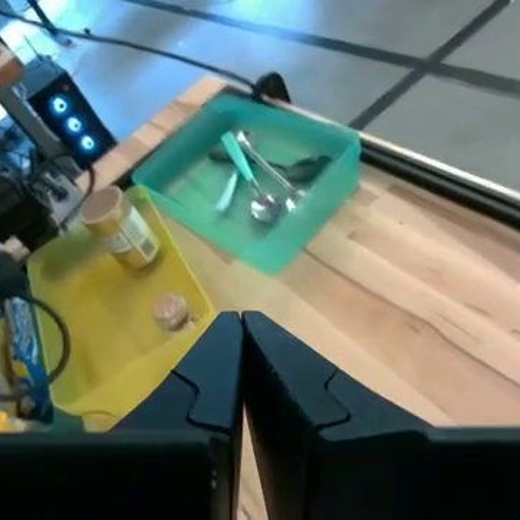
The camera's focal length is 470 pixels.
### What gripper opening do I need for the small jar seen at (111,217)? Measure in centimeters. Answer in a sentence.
Width-wise, the small jar seen at (111,217) comes in at 5.3 cm.

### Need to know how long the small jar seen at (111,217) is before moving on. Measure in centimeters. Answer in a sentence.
Tip to tip, the small jar seen at (111,217) measures about 10.9 cm.

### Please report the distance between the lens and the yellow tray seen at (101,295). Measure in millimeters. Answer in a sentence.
The depth of the yellow tray seen at (101,295) is 625 mm.

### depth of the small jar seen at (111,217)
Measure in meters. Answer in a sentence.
From where the picture was taken, the small jar seen at (111,217) is about 0.540 m away.

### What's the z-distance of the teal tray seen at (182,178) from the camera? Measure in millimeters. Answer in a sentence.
The distance between the lens and the teal tray seen at (182,178) is 704 mm.

